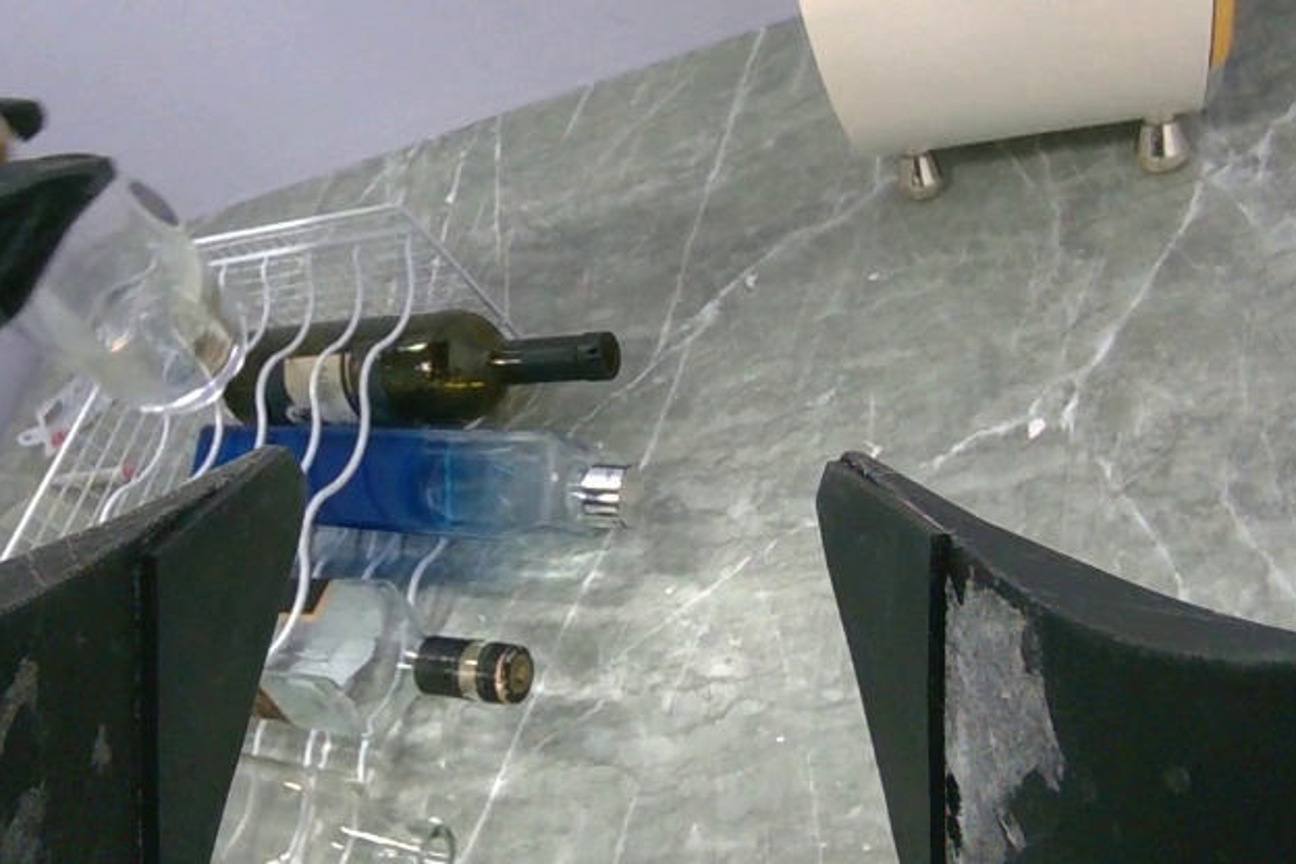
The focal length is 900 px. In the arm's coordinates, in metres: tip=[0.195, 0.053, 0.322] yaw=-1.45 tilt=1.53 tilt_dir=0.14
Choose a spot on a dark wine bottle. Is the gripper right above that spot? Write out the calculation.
Dark wine bottle: at (451, 366)
Spot straight below the gripper: (897, 821)
Gap right in the picture ≈ -0.207 m
Gap up in the picture ≈ 0.263 m
Picture right, in the arm's axes = (cos(yaw), sin(yaw)) = (cos(-1.45), sin(-1.45)) = (0.121, -0.993)
Picture up, in the arm's axes = (-sin(yaw), cos(yaw)) = (0.993, 0.121)
Move = gap right × picture right + gap up × picture up = -0.207 × (0.121, -0.993) + 0.263 × (0.993, 0.121) = (0.236, 0.237) m
Target = tip + move = (0.195, 0.053) + (0.236, 0.237) = (0.431, 0.290) m
Length of the move = √(0.236² + 0.237²) = 0.334 m
Lined up (within 0.02 m)? 0.334 ≥ 0.02, so no
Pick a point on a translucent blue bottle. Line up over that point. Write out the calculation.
Translucent blue bottle: at (470, 484)
Spot straight below the gripper: (897, 821)
Gap right in the picture ≈ -0.182 m
Gap up in the picture ≈ 0.170 m
Picture right, in the arm's axes = (cos(yaw), sin(yaw)) = (cos(-1.45), sin(-1.45)) = (0.121, -0.993)
Picture up, in the arm's axes = (-sin(yaw), cos(yaw)) = (0.993, 0.121)
Move = gap right × picture right + gap up × picture up = -0.182 × (0.121, -0.993) + 0.170 × (0.993, 0.121) = (0.147, 0.201) m
Target = tip + move = (0.195, 0.053) + (0.147, 0.201) = (0.342, 0.254) m
Length of the move = √(0.147² + 0.201²) = 0.249 m
Lined up already (within 0.02 m)? 0.249 ≥ 0.02, so no
